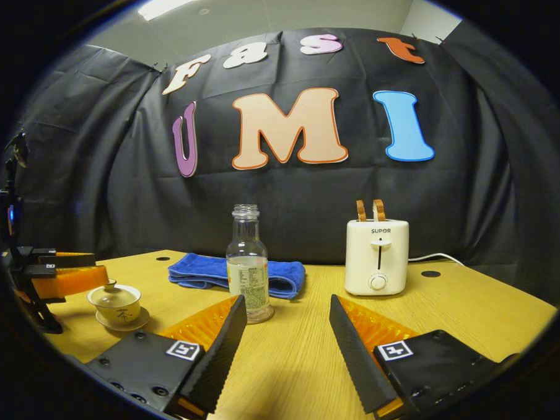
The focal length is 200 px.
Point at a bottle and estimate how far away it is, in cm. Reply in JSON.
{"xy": [248, 264], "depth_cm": 25.6}
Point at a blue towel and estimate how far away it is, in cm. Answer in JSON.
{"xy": [205, 273], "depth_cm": 37.6}
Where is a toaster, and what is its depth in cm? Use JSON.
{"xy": [377, 254], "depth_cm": 32.6}
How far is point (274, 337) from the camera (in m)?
0.220
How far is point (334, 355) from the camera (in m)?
0.175
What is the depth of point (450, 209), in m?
0.485
